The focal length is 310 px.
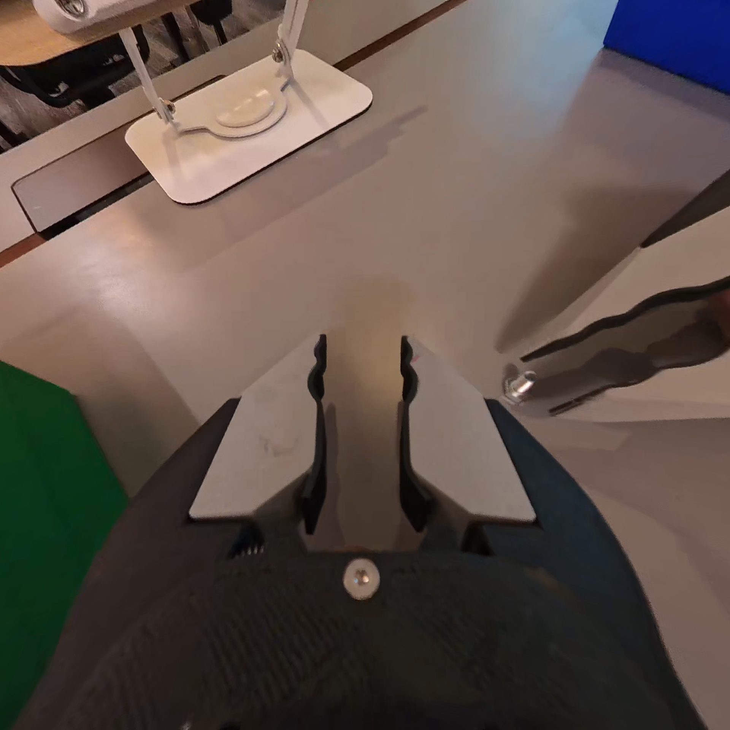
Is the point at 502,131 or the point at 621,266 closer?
the point at 621,266

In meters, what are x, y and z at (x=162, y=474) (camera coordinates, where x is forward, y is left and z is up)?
(0.070, 0.046, -0.025)

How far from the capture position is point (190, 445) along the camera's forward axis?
78 mm

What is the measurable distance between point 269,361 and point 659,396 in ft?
0.642

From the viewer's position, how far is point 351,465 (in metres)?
0.172

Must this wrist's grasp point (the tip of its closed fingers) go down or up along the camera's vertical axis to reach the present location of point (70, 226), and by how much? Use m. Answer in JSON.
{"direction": "up", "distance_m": 0.117}

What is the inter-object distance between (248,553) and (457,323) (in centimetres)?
17.5

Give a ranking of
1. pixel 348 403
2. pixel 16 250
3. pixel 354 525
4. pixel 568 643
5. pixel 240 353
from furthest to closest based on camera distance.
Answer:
1. pixel 16 250
2. pixel 240 353
3. pixel 348 403
4. pixel 354 525
5. pixel 568 643

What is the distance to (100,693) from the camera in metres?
0.039

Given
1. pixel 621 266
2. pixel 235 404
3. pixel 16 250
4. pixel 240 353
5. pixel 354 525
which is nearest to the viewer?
pixel 235 404

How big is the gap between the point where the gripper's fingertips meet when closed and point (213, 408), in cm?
11.2

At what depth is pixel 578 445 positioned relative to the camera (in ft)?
0.543

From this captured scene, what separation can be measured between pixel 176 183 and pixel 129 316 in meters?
0.141

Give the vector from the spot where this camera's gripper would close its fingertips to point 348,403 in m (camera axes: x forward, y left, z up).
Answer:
(0.034, 0.010, -0.038)

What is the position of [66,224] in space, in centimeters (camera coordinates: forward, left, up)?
(28.5, 27.8, 13.1)

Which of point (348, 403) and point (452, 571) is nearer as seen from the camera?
point (452, 571)

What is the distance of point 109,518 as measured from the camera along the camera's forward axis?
0.481ft

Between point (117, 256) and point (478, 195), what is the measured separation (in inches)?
11.87

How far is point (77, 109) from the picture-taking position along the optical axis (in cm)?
183.6

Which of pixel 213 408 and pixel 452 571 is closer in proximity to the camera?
pixel 452 571

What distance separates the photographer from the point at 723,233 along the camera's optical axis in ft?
0.370

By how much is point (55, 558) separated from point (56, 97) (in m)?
1.896

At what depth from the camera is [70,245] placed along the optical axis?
0.265 metres

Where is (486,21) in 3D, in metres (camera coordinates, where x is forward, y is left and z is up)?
(0.355, -0.141, 0.398)

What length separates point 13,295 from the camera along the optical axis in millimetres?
247

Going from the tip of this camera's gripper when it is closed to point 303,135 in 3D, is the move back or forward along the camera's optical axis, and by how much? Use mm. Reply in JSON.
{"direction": "forward", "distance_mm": 140}

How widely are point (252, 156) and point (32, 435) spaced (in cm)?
27.5
